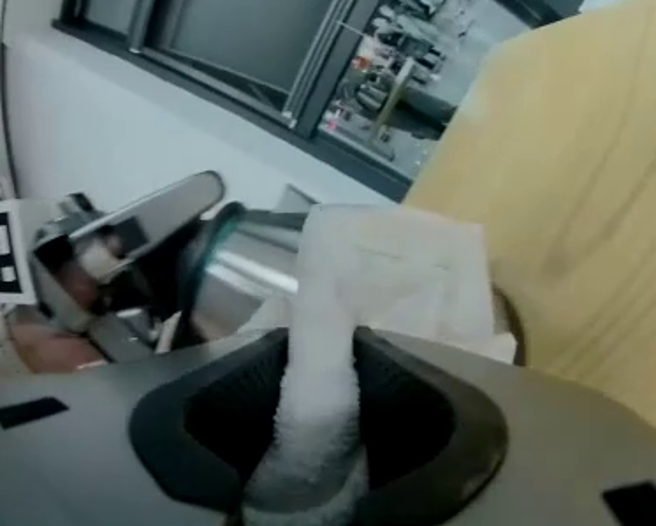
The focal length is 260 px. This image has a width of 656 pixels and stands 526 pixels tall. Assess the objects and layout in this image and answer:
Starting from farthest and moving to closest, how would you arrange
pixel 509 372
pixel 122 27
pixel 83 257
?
pixel 122 27
pixel 83 257
pixel 509 372

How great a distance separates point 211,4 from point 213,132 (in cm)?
66.7

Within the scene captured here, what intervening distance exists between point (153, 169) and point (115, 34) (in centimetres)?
94.1

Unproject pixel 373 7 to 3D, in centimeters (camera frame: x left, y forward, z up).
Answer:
(-15.0, 57.5, 77.6)

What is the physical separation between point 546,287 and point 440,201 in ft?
0.733

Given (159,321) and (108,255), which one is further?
(159,321)

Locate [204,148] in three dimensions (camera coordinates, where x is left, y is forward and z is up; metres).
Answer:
(0.384, 0.716, 0.337)

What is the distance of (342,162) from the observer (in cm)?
91.1

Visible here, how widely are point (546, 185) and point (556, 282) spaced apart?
0.082 meters

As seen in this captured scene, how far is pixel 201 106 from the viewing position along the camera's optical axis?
779 mm

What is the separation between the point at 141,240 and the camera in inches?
5.51

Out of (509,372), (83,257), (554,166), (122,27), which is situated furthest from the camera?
(122,27)

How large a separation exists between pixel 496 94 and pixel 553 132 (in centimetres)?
15.6

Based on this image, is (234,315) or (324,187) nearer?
(234,315)

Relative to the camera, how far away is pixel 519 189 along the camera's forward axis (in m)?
0.204

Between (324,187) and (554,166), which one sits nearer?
(554,166)

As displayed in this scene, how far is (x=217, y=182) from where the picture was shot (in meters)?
0.163

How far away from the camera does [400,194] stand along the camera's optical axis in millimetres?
959

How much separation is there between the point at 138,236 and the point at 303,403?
0.419 ft

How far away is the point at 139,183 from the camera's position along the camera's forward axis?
2.796 feet

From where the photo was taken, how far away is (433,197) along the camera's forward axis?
0.376 m

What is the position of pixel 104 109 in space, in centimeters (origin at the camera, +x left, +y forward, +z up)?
(81.6, 67.2, 50.1)

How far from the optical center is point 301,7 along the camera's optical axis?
2.519ft
